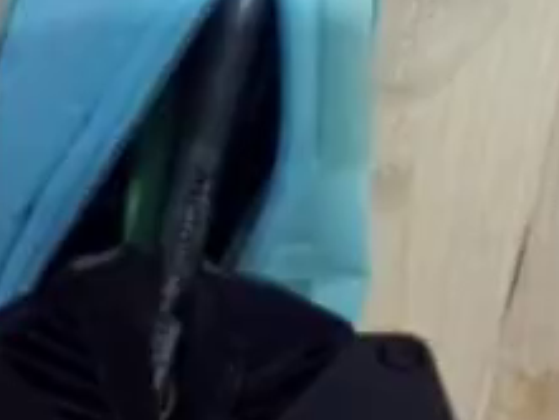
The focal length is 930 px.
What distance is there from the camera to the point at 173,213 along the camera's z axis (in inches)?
7.47

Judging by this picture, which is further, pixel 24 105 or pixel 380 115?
pixel 380 115

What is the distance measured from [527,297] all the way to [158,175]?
173 millimetres

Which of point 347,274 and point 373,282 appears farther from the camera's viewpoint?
point 373,282

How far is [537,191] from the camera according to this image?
0.316 meters

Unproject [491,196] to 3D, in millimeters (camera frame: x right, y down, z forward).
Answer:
(67, -4, 310)

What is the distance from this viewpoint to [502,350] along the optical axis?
32.4 cm

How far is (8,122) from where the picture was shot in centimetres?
19.6

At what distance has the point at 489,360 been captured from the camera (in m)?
0.323

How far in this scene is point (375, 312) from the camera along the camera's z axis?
0.305 metres

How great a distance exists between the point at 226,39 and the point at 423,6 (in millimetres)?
113

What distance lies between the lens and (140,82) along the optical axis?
0.619ft

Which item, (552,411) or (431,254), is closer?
(431,254)

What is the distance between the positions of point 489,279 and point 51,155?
0.174 meters

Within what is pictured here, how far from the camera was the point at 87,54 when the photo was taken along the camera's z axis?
0.193 m

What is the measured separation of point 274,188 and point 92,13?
5.4 centimetres

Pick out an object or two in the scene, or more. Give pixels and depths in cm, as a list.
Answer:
- silver-grey pen [206, 132]: 19.2 cm

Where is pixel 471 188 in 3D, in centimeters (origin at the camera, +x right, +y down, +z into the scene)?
(6.1, -0.7, 30.8)
